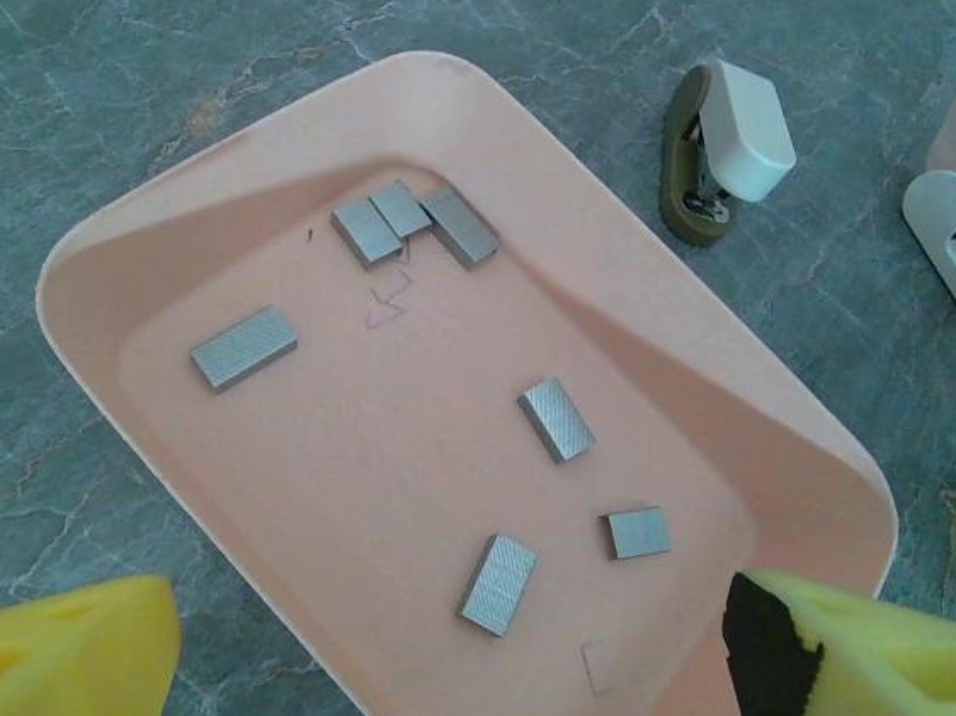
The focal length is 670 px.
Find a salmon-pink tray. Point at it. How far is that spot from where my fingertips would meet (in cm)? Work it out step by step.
Where the fingertips would meet: pixel (449, 608), depth ≈ 9.4 cm
Salmon-pink tray: pixel (160, 233), depth ≈ 15.7 cm
Ahead = object depth - fingertip depth = 15.7 - 9.4 = 6.3 cm
Right of the fingertips ≈ -6.7 cm
Down from the fingertips ≈ -6.4 cm
Distance = √(ahead² + right² + down²) = √(6.3² + (-6.7)² + (-6.4)²) = 11.2 cm
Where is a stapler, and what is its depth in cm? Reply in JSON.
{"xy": [950, 233], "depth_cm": 26.2}
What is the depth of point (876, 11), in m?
0.332
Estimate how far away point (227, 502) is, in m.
0.167
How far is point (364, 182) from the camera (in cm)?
20.9
